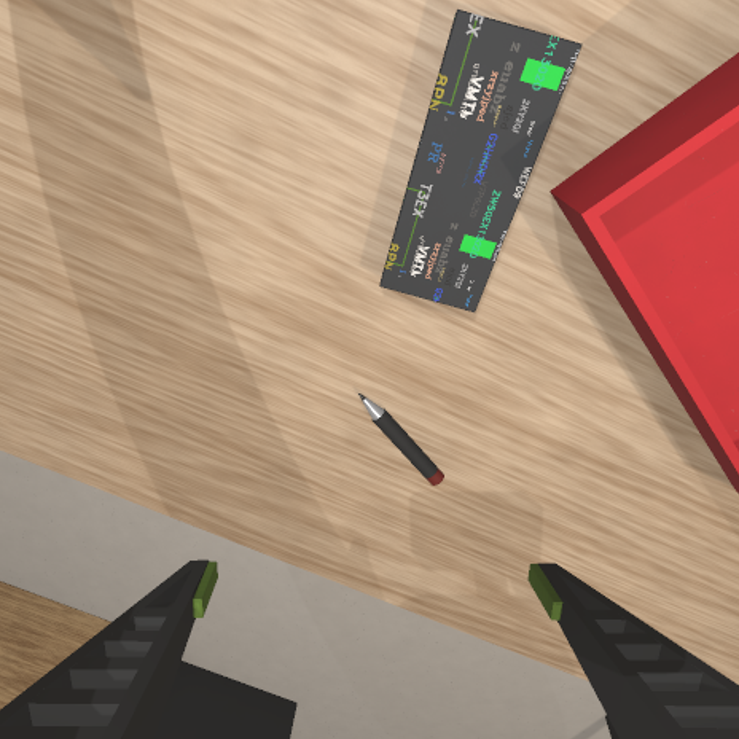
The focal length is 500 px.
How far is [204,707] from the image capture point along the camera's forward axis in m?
1.706

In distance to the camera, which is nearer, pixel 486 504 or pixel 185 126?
pixel 185 126

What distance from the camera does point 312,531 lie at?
472 millimetres

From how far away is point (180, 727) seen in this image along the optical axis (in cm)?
162.6

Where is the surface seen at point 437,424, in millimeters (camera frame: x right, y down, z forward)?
(54, 45, 403)

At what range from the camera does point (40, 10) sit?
11.61 inches

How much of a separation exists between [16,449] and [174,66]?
0.374 meters

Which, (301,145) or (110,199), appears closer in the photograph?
(301,145)

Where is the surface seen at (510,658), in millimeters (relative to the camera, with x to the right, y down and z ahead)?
(460, 947, 1604)

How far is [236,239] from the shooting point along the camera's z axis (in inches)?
13.68

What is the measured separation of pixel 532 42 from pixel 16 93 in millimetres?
309

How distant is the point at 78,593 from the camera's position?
5.476 feet

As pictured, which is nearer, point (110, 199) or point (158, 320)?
point (110, 199)

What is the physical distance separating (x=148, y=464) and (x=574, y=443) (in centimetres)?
37.2

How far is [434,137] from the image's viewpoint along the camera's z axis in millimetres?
290

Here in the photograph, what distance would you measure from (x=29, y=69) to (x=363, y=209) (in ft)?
0.730

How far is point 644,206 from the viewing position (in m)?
0.315
